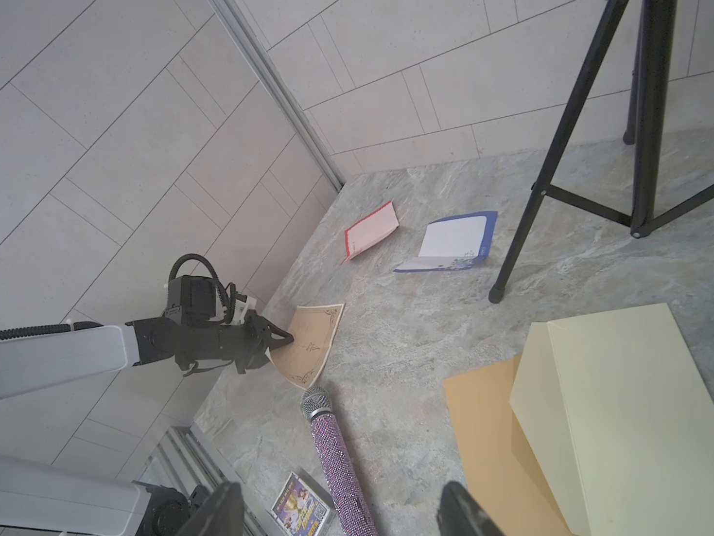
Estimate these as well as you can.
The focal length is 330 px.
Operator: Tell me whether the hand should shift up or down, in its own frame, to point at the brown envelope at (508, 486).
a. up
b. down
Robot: b. down
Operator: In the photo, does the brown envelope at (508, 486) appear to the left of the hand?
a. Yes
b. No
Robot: b. No
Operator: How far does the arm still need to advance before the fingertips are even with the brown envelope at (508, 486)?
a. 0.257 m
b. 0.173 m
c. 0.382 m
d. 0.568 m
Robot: b. 0.173 m
